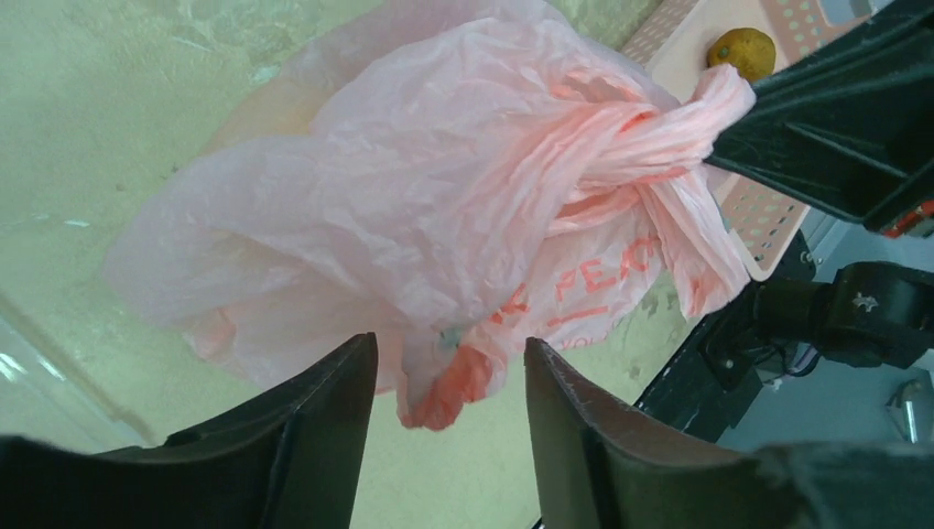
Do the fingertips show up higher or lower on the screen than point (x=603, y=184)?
lower
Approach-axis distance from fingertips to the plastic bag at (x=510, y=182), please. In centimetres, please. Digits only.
3.4
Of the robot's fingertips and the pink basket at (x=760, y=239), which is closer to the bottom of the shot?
the robot's fingertips
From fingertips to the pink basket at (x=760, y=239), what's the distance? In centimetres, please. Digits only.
37.5
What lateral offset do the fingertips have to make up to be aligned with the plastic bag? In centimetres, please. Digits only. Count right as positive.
+1.9
